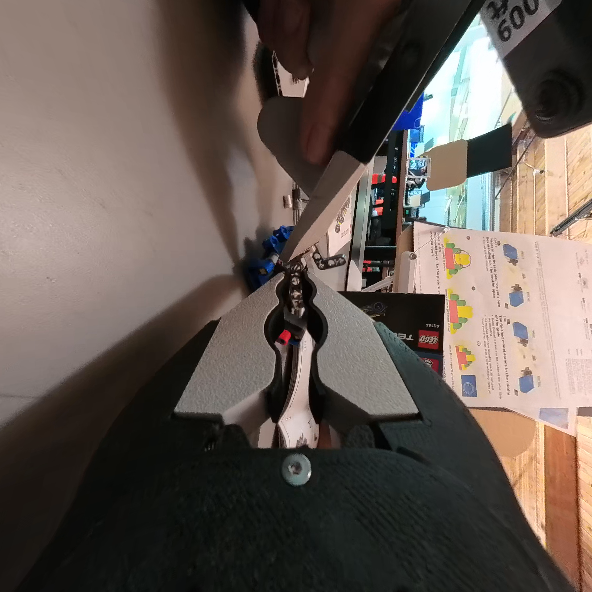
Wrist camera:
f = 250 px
Between the spot at column 553, row 142 and the spot at column 467, row 3, the more distant from the lens is the spot at column 553, row 142.
The actual distance between the spot at column 553, row 142 and the spot at column 529, row 392 is close to 651.8 centimeters.
Comparing the spot at column 529, row 392 with the spot at column 45, row 223, the object at greater depth is the spot at column 529, row 392.
From the viewpoint of this photo, the spot at column 115, row 141 is 8.5 centimeters away.
The range from the camera to the spot at column 33, row 180 is 6.7 centimeters.
The distance between the camera and the spot at column 499, row 133 comes out to 154.0 centimeters.
The direct distance between the spot at column 45, row 223 and the spot at column 499, row 133 works out to 221.3 centimeters.
